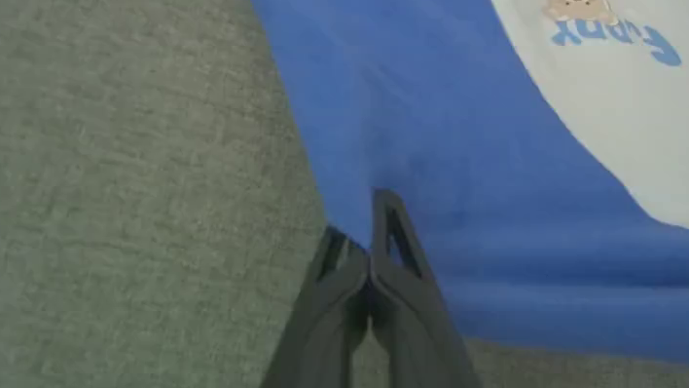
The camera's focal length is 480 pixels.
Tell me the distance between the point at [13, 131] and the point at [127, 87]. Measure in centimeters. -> Around 3.0 centimeters.
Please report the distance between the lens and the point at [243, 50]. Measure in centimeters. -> It's 15.1 centimeters away.
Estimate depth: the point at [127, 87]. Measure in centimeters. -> About 14.1 centimeters from the camera.
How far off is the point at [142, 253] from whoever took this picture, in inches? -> 5.3 inches.
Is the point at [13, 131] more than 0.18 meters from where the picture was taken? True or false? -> false
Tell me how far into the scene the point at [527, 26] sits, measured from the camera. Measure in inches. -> The point at [527, 26] sits about 7.5 inches away.
